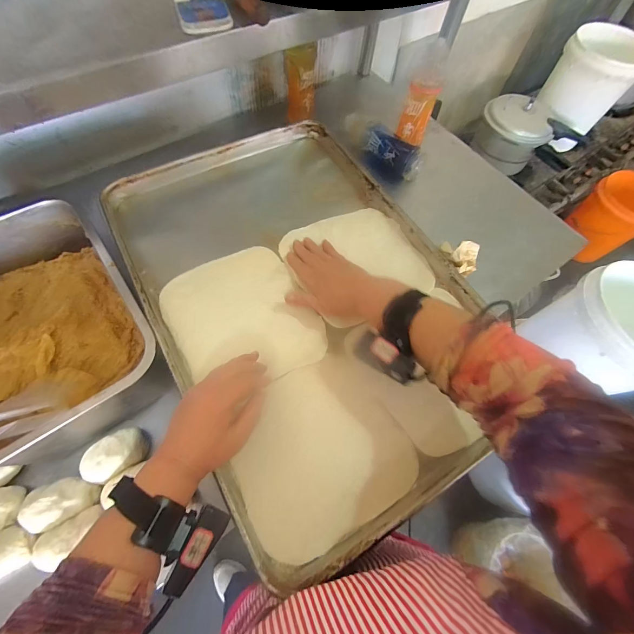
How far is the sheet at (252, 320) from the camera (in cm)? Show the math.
Opposite edges: (189, 372), (321, 318)
Real size ≈ 19.7 cm
Apparent size = √((321 − 189)² + (372 − 318)²) = 143 px
Focal length ≈ 310 px
Depth = focal length × real size ÷ apparent size = 310 × 19.7 ÷ 143 = 42.7 cm
